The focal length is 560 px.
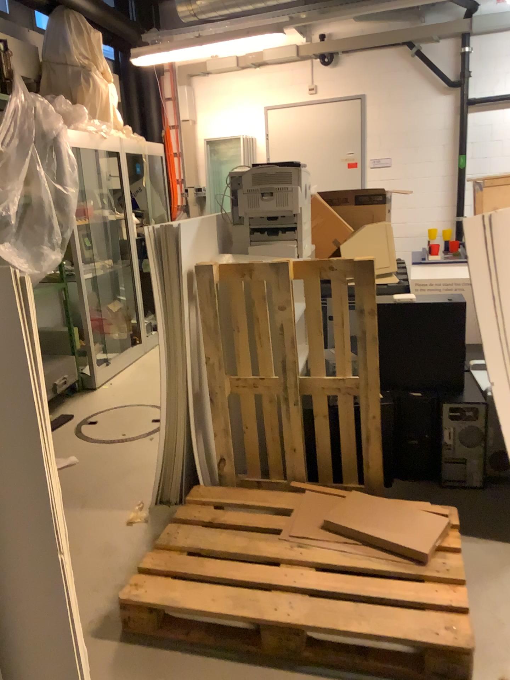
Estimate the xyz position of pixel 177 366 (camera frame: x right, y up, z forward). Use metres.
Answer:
(-0.37, -0.16, 2.71)

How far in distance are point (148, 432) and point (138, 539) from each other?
3.80 feet

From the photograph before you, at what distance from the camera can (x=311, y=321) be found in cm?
252

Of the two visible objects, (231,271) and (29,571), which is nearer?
(29,571)

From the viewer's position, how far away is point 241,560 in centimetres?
215

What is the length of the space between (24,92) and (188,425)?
2571mm

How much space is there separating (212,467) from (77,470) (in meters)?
0.94

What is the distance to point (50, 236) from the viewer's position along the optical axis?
4.04 meters

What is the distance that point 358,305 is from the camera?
2.52 m

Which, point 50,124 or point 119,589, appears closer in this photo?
point 119,589

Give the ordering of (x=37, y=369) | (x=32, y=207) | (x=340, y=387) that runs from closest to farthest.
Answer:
(x=37, y=369)
(x=340, y=387)
(x=32, y=207)

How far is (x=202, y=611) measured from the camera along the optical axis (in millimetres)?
1918

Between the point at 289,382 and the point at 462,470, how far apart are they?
0.96 m

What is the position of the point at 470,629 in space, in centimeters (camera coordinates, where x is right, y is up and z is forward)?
(74, -101, 191)

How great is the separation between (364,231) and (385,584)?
8.13ft

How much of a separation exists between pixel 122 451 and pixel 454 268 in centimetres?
255

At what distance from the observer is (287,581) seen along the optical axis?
79.6 inches

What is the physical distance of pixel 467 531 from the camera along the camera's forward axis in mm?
2475

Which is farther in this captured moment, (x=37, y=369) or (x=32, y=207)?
(x=32, y=207)

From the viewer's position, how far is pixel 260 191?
9.60 feet

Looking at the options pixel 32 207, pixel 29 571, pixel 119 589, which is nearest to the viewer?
pixel 29 571

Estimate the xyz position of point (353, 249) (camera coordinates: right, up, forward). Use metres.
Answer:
(0.68, 0.56, 3.83)

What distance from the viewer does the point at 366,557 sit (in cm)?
212
